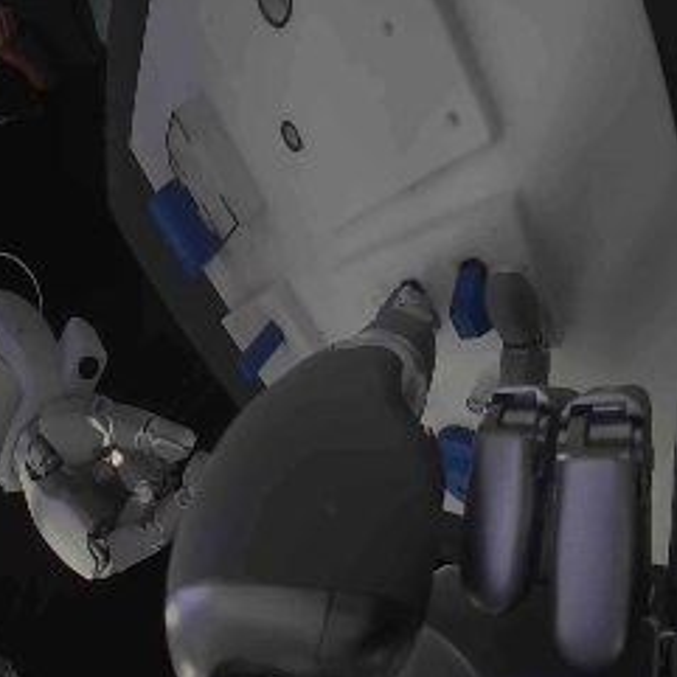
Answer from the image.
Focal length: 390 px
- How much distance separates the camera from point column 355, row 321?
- 8.4 inches
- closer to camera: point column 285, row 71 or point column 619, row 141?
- point column 619, row 141
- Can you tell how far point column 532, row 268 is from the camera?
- 4.5 inches
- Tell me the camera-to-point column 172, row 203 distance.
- 11.0 inches
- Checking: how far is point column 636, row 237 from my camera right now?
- 3.5 inches
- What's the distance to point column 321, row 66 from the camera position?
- 5.1 inches
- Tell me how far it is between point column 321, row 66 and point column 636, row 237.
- 4.7 inches
